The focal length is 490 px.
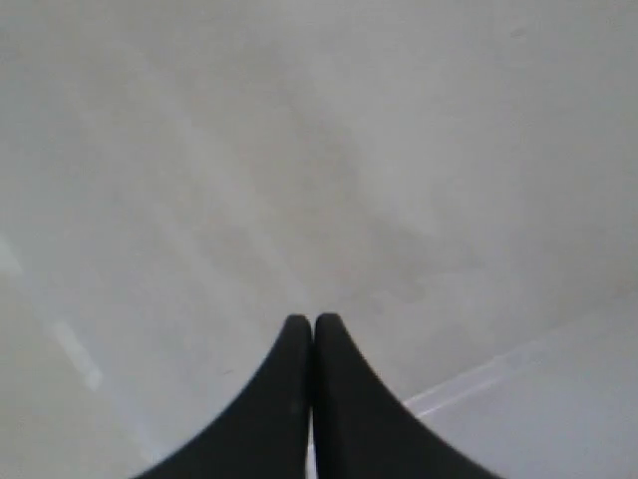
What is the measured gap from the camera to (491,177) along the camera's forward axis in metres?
0.169

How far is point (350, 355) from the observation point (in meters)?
0.095

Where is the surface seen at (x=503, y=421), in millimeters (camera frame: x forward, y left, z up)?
(188, -71, -77)

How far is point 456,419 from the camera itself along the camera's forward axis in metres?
0.187

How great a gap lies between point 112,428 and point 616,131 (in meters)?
0.209

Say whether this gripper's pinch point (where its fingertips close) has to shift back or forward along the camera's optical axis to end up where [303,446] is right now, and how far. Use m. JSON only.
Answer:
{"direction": "back", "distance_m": 0.052}

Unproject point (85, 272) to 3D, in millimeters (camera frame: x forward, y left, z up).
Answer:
(175, 82, -19)

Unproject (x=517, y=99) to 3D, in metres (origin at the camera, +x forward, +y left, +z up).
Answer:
(0.165, -0.067, 0.040)

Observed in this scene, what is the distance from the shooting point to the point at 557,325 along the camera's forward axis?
0.589 ft

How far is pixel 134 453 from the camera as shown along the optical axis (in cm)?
18.8

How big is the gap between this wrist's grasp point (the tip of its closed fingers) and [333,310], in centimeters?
5.8

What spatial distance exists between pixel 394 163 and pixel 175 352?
0.104 meters

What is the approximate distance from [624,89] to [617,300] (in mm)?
74

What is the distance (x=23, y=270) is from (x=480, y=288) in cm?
16.2

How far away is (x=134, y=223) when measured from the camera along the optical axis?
6.78 inches

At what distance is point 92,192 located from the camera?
170 millimetres

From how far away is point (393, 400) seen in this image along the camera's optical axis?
0.081 m

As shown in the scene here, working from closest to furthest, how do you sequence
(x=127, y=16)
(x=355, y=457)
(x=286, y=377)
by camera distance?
(x=355, y=457)
(x=286, y=377)
(x=127, y=16)

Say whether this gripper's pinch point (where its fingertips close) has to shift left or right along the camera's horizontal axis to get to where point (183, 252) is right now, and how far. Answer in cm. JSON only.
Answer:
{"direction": "left", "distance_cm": 4.7}

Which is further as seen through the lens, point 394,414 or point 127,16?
point 127,16

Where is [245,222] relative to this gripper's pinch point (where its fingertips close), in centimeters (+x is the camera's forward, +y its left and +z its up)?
(5.2, 2.5, 3.1)

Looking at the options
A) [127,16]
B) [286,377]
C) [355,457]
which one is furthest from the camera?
[127,16]

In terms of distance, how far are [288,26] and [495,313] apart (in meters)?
0.123

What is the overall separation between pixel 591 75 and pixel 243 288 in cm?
13.8

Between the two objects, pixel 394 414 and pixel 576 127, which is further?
pixel 576 127

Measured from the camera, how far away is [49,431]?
0.609 feet
